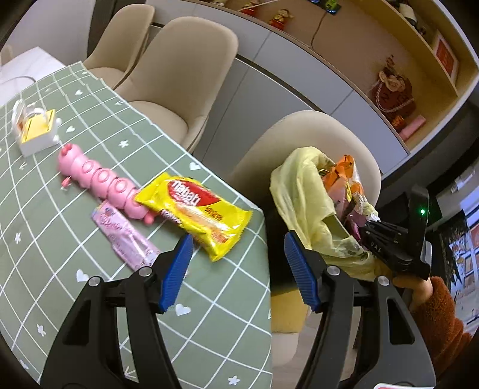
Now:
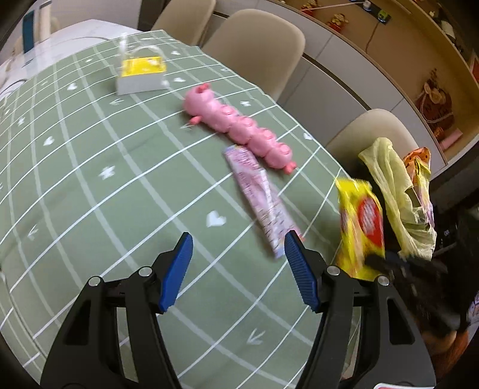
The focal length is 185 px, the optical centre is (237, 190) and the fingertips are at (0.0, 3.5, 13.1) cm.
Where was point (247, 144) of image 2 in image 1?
[108, 199]
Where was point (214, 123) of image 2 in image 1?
[80, 181]
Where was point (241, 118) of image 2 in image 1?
[98, 173]
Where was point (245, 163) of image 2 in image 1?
[106, 218]
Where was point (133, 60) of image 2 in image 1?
[32, 120]
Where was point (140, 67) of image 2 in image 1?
[34, 128]
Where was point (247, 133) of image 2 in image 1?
[103, 189]
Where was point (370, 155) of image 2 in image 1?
[278, 176]
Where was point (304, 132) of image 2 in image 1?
[191, 162]
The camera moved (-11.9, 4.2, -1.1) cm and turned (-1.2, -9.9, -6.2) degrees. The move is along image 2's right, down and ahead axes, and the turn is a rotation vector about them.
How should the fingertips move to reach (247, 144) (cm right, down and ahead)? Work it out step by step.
Same point in image 1: (108, 199)
Lens distortion: too large to triangulate
Depth: about 19.6 cm
Right of the camera = (x - centre x) * depth / focal length = (247 - 237) * 19.6 / 185 = 1.1 cm
Down from the camera = (y - centre y) * depth / focal length = (144 - 190) * 19.6 / 185 = -4.9 cm
From the fingertips = (right, down, depth) - fingertips = (1.1, -4.9, 19.6) - (0.0, 3.5, 13.1) = (1.1, -8.4, 6.5) cm
Between the fingers? no
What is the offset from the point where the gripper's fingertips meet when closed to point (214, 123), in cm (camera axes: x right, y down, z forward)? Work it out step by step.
Same point in image 1: (80, 181)
Lens distortion: too large to triangulate
Depth: about 18.6 cm
Right of the camera: about -2.4 cm
Down from the camera: about -7.2 cm
From the fingertips = (right, down, depth) - fingertips = (-2.4, -7.2, 18.6) - (0.0, 3.5, 13.1) = (-2.4, -10.7, 5.5) cm
Between the fingers? no
